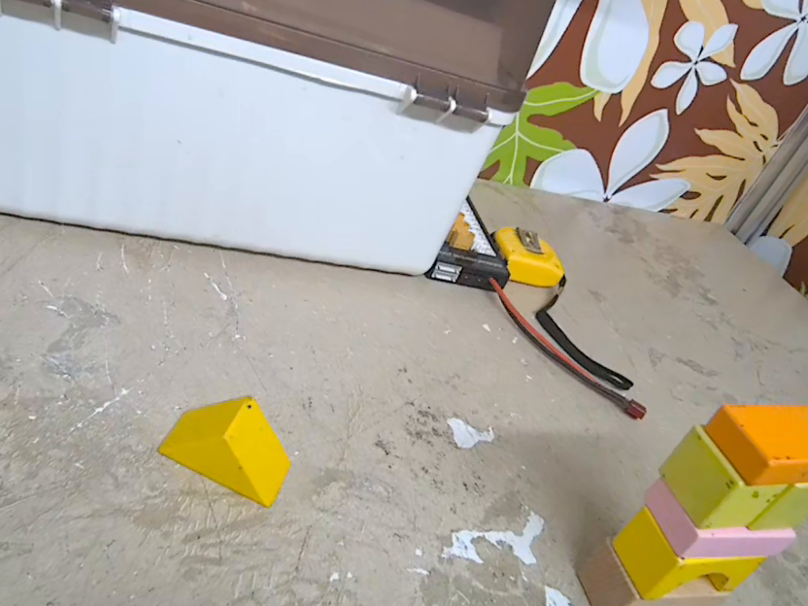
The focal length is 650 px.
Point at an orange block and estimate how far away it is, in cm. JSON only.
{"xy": [785, 447], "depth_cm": 25.6}
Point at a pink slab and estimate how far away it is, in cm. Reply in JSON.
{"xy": [701, 544], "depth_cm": 27.5}
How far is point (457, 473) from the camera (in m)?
0.358
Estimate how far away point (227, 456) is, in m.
0.291
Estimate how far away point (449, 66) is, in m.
0.389
